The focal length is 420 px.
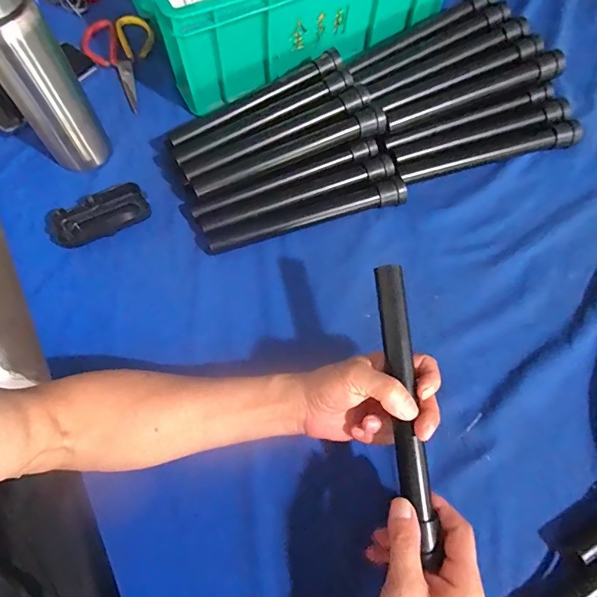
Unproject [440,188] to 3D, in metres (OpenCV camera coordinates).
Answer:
(0.179, -0.140, 0.538)

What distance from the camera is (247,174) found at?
1.657 ft

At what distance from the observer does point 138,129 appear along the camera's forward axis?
1.855 feet

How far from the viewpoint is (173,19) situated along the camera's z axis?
0.45 m

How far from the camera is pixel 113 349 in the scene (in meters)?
0.46

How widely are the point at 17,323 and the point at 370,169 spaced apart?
0.93 metres

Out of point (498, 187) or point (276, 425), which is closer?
point (276, 425)

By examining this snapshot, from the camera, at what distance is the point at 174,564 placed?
1.246 ft

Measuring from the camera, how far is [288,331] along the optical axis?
46.9 centimetres

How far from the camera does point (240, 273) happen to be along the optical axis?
0.49 meters

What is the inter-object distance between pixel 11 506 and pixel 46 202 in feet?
1.19

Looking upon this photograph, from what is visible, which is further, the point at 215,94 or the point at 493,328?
the point at 215,94

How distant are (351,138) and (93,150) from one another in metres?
0.32

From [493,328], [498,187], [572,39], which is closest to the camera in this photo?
[493,328]

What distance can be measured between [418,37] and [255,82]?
23.2cm

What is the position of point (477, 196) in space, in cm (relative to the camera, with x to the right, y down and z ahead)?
(22.6, -12.8, 53.8)

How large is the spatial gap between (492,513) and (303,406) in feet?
0.69

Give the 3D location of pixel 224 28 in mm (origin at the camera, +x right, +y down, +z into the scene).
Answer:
(-85, -310, 486)

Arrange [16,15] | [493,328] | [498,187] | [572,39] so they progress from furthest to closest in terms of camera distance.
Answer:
1. [572,39]
2. [498,187]
3. [493,328]
4. [16,15]

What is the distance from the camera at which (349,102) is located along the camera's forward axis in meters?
0.52

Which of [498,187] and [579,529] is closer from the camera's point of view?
[579,529]

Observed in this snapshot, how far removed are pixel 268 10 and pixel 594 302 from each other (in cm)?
50.2

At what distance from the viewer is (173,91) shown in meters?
0.58
